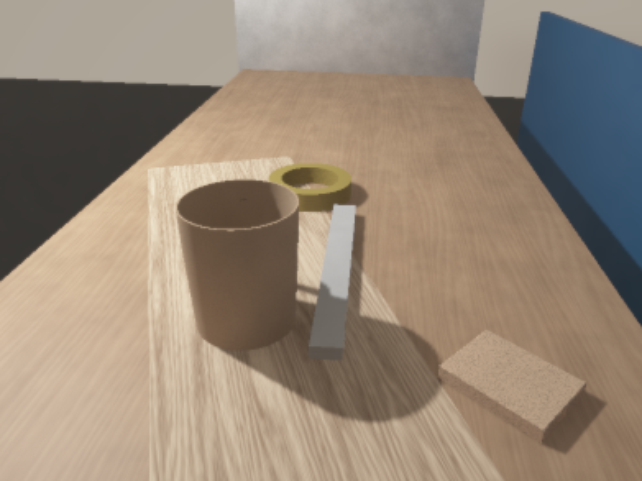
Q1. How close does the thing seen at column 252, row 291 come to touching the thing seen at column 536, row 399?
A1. 130 mm

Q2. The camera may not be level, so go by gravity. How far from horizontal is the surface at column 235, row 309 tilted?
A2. 87°

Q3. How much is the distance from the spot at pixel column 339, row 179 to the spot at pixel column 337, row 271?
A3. 209 mm

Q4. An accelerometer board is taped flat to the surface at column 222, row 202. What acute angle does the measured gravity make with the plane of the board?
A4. 2°

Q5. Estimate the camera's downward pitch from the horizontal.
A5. 29°

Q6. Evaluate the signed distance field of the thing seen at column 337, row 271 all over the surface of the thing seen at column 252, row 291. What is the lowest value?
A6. 17 mm

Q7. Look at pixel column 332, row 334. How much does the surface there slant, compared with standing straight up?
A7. 90°

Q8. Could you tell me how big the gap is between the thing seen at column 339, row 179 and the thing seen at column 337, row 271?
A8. 12 mm

